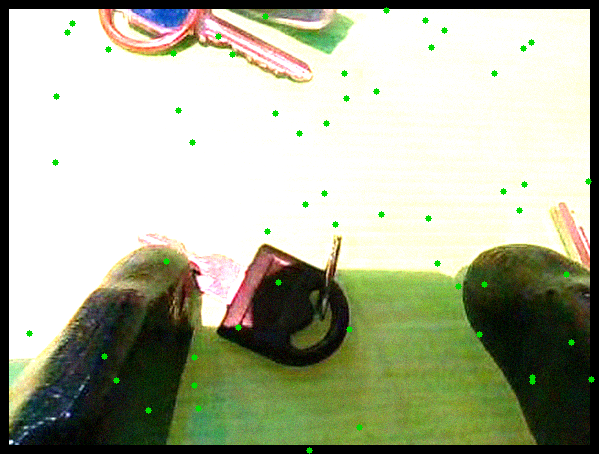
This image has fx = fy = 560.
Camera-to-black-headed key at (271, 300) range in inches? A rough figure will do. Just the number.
4
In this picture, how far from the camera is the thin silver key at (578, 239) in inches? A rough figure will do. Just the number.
5
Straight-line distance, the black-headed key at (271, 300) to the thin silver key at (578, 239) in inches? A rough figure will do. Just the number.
3
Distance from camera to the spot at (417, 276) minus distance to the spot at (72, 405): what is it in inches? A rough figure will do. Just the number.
2
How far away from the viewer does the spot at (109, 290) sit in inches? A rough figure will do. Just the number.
3
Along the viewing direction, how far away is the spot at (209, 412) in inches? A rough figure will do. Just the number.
4
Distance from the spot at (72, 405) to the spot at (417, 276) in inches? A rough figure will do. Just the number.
3
